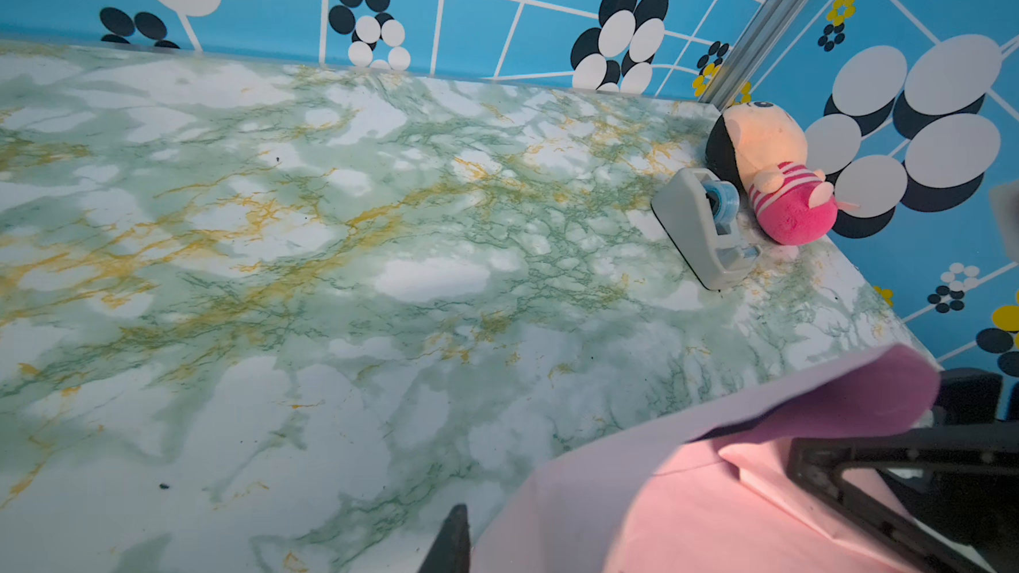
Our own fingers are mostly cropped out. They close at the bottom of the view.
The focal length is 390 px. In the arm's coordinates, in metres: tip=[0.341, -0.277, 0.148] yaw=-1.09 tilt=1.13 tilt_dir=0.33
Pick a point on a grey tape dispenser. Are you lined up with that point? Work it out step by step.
Grey tape dispenser: at (696, 204)
Where the gripper would land if it went straight down: (429, 569)
Offset right in the picture ≈ 0.218 m
Offset up in the picture ≈ 0.281 m
Picture right, in the arm's axes = (cos(yaw), sin(yaw)) = (cos(-1.09), sin(-1.09)) = (0.462, -0.887)
Picture up, in the arm's axes = (-sin(yaw), cos(yaw)) = (0.887, 0.462)
Move = offset right · picture right + offset up · picture up = 0.218 · (0.462, -0.887) + 0.281 · (0.887, 0.462) = (0.350, -0.064) m
Target = tip + move = (0.341, -0.277) + (0.350, -0.064) = (0.691, -0.341) m
Length of the move = √(0.350² + (-0.064)²) = 0.356 m
Lined up (within 0.02 m)? 0.356 ≥ 0.02, so no
